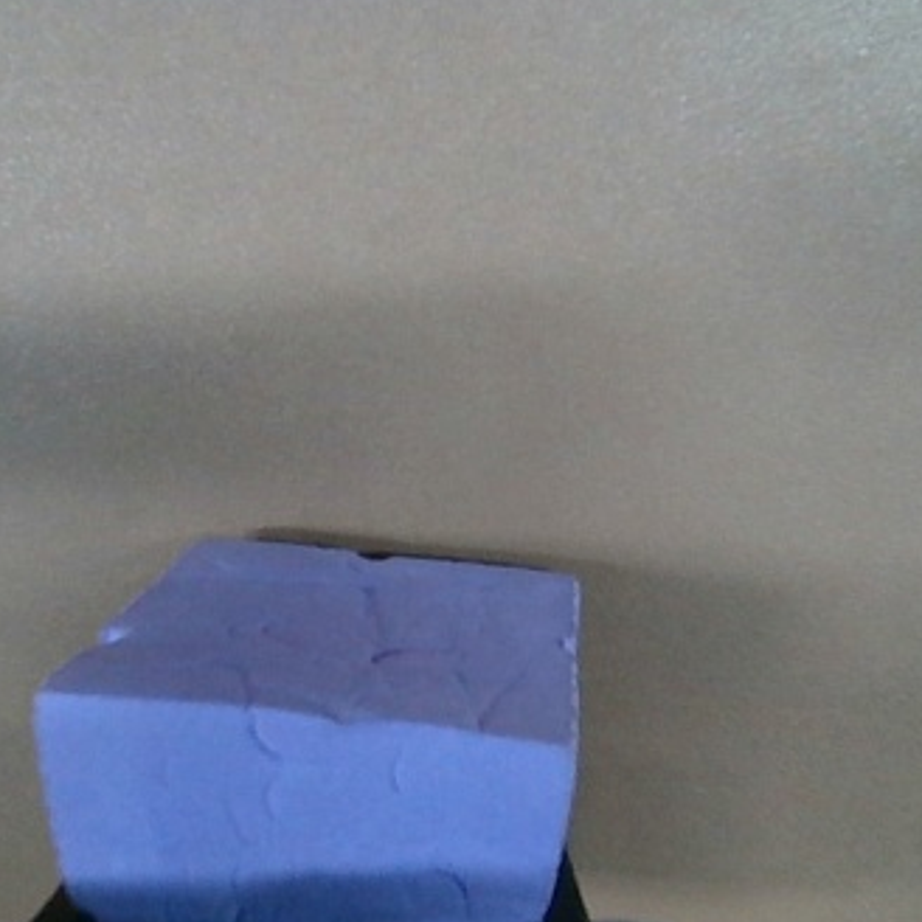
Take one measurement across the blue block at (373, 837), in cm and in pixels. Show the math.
Actual size ~ 5.8 cm
Opposite edges: (54, 837), (563, 837)
Size in the image = 563 - 54 = 509 px
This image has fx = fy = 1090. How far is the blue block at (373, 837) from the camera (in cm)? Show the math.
Depth = focal length * actual size / size in the image = 1090 * 5.8 / 509 = 12.4 cm
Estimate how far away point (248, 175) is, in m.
0.165
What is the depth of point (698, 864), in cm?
18.4
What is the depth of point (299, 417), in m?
0.174
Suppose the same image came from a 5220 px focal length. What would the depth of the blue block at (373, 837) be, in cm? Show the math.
Depth = focal length * actual size / size in the image = 5220 * 5.8 / 509 = 59.5 cm
